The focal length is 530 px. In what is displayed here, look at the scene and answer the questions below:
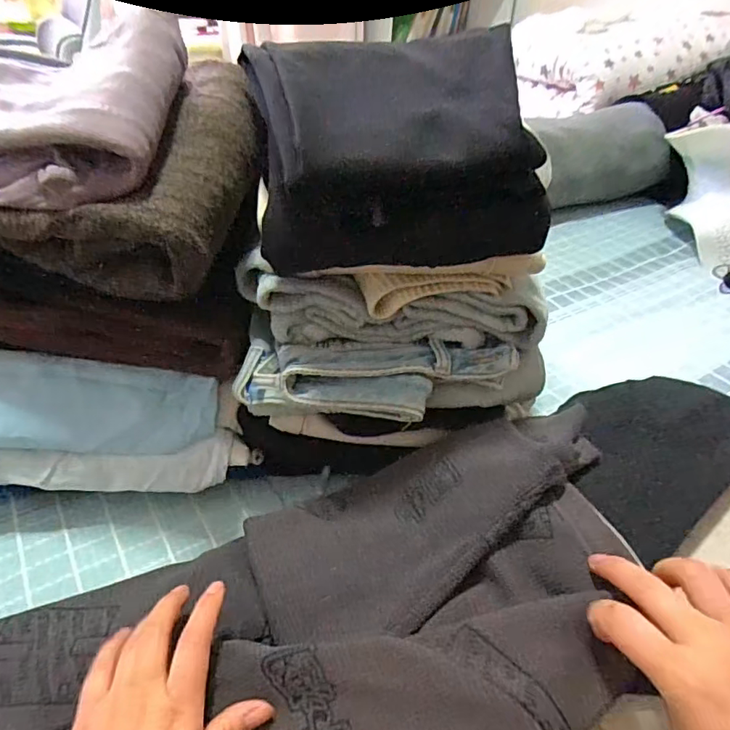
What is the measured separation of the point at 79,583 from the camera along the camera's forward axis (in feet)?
1.448

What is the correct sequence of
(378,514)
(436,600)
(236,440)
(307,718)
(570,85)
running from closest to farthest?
1. (307,718)
2. (436,600)
3. (378,514)
4. (236,440)
5. (570,85)

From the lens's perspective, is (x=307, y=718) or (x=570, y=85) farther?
(x=570, y=85)

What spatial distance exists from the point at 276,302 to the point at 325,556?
0.213m

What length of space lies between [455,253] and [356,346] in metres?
0.124

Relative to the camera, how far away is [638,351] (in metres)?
0.755

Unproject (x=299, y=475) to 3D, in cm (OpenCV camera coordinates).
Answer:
(-6.8, 11.4, 54.7)

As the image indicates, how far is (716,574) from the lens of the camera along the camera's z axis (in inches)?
11.60

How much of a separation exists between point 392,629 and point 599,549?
0.494ft

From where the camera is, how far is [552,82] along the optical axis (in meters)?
1.346

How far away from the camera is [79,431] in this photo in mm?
460

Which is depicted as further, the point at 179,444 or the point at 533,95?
the point at 533,95

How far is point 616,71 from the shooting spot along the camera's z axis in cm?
125.1

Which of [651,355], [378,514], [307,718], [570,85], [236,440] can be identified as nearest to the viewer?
[307,718]

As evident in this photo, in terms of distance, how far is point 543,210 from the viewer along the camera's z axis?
0.399 m

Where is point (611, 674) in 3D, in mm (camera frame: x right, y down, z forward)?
(145, 182, 312)

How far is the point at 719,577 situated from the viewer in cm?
29.4

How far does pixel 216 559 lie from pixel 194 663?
0.376 ft

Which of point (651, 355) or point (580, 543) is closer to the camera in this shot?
point (580, 543)

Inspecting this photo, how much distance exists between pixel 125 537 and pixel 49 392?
0.475 ft

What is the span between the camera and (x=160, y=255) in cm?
38.2

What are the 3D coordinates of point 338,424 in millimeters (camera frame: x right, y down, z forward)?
(-25, 56, 498)

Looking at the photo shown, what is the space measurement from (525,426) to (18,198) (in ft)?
1.391
